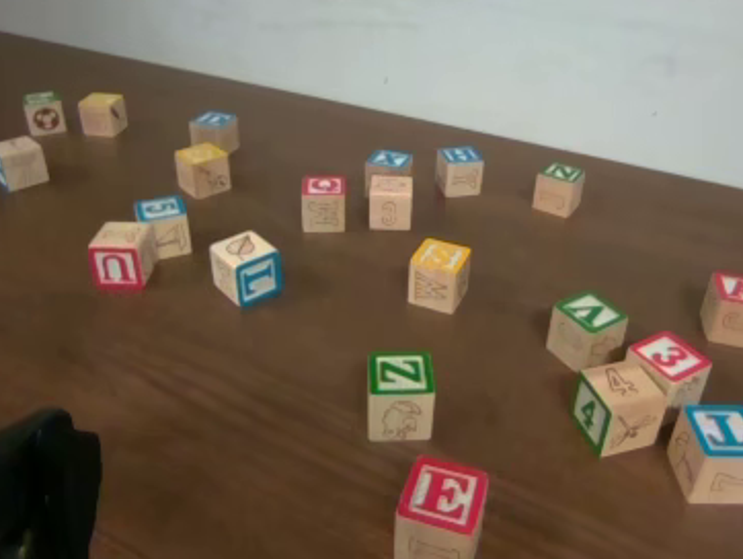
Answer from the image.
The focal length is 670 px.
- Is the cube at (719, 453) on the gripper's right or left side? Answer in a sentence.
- To grasp the cube at (719, 453), the jaws have to slide right.
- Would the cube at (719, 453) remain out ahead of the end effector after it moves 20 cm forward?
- no
